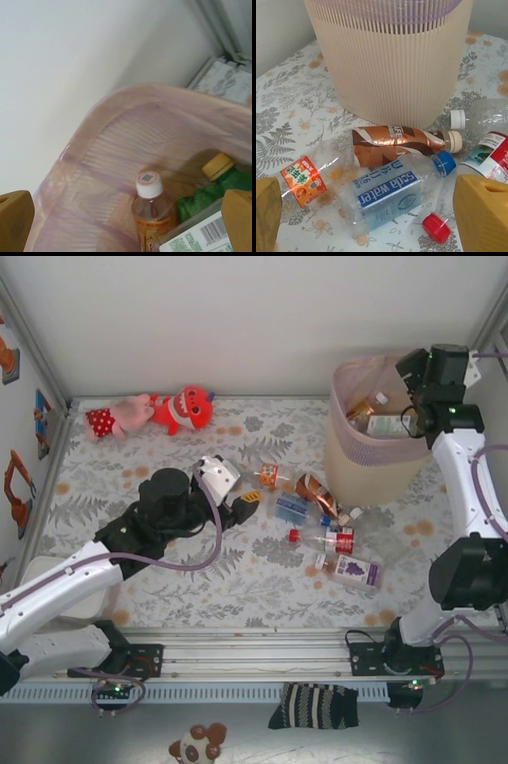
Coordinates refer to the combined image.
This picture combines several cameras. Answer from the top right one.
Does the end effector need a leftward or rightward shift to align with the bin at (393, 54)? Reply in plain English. I'd say right.
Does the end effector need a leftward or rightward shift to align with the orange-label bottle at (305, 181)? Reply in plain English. I'd say left.
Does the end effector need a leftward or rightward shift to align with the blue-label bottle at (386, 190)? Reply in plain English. I'd say right.
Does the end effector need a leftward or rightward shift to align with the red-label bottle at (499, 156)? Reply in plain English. I'd say right.
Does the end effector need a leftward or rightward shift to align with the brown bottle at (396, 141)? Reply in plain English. I'd say right.
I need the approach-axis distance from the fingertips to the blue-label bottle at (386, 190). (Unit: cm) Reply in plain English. About 18.7 centimetres along the axis.
